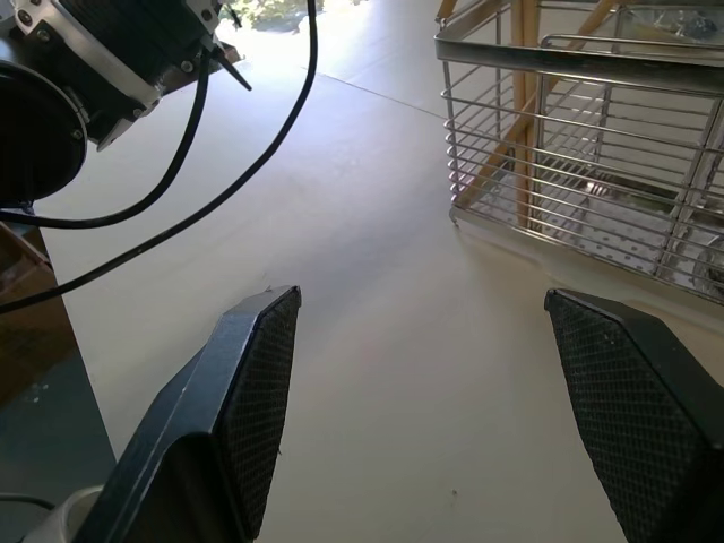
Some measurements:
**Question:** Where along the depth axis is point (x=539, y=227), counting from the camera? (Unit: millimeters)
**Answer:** approximately 316 millimeters

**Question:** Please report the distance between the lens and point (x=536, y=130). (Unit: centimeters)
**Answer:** approximately 25.4 centimeters

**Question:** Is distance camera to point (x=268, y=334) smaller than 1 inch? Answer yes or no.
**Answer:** no

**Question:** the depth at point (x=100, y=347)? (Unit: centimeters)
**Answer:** approximately 34.0 centimeters

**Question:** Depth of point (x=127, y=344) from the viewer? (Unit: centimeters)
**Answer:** approximately 33.6 centimeters

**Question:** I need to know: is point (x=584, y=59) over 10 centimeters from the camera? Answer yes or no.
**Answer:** yes

